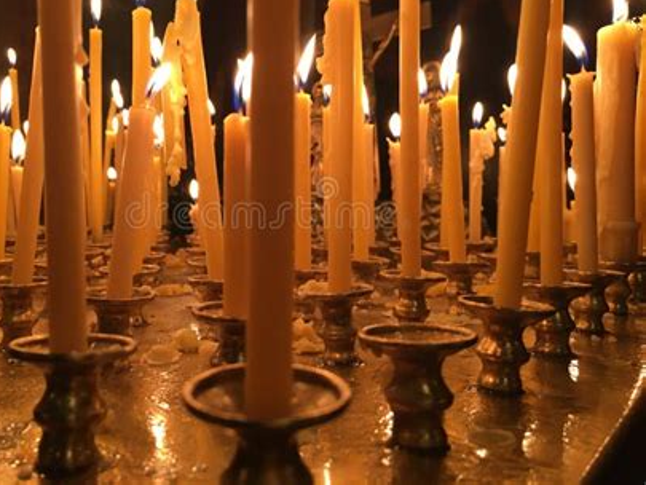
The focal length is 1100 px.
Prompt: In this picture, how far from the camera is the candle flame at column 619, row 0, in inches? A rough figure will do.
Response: About 27 inches.

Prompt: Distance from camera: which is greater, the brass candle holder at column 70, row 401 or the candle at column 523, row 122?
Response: The candle is the farther one.

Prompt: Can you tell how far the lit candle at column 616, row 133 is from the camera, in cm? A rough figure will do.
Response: Around 73 centimetres.

